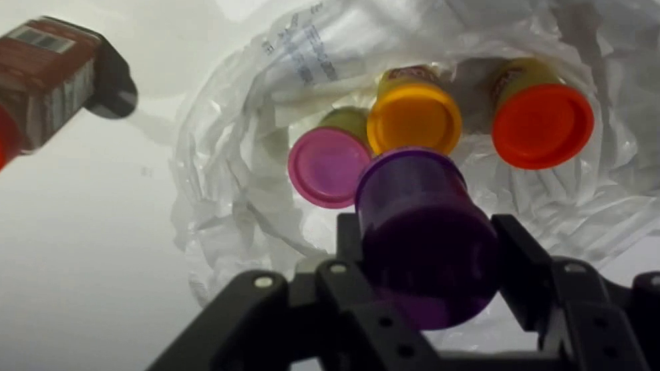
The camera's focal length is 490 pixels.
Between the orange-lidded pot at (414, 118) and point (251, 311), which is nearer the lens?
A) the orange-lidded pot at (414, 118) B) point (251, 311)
B) point (251, 311)
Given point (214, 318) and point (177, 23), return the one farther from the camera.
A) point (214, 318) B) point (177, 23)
B) point (177, 23)
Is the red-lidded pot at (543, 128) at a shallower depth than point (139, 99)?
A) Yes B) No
A) Yes
